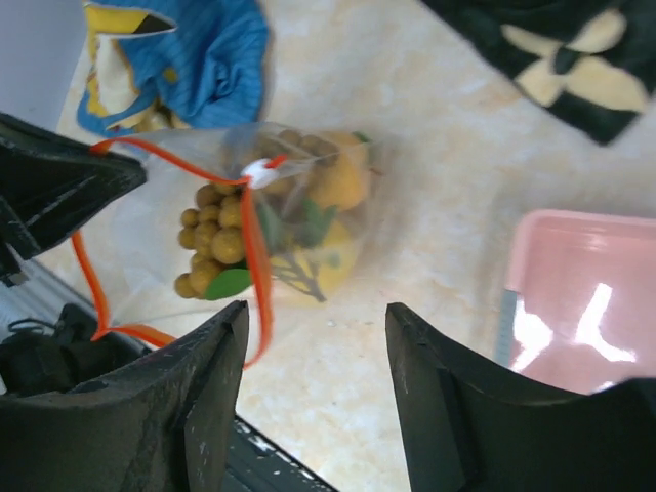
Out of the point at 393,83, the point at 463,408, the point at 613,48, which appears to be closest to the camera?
the point at 463,408

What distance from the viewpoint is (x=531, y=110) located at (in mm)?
373

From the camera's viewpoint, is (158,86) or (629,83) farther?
(158,86)

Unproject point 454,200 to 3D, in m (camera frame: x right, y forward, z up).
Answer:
(0.126, 0.399, 0.049)

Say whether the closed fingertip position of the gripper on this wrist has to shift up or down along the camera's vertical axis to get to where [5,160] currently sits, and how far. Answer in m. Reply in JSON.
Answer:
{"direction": "up", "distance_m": 0.063}

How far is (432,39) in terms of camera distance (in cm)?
40.3

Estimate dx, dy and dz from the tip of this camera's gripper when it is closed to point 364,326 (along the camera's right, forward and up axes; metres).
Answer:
(0.043, 0.285, -0.063)

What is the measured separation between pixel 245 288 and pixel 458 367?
24.1 centimetres

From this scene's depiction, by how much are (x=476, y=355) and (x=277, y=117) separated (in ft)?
1.397

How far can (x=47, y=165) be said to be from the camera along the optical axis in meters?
0.207

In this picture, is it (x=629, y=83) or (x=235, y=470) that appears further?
(x=235, y=470)

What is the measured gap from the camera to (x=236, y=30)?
0.455 meters

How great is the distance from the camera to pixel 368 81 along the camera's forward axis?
0.427 meters

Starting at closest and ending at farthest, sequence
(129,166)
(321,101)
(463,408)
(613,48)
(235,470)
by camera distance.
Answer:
(463,408) → (129,166) → (613,48) → (321,101) → (235,470)

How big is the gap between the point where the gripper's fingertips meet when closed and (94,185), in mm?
172

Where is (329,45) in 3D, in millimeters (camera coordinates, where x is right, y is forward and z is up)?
(2, 441, 225)

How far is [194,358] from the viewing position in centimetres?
8.8

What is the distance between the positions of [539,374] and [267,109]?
0.402 metres

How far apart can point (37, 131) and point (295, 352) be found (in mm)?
331

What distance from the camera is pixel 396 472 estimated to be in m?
0.423

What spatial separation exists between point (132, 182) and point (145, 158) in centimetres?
2.7

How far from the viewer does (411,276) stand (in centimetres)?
41.5

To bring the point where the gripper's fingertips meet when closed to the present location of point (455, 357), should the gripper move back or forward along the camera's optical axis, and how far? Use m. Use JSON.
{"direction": "back", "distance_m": 0.061}

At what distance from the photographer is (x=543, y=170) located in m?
0.371

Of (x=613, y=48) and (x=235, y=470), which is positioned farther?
(x=235, y=470)

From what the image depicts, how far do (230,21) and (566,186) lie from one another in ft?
1.343

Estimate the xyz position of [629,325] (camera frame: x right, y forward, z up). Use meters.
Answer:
(0.264, 0.347, -0.066)
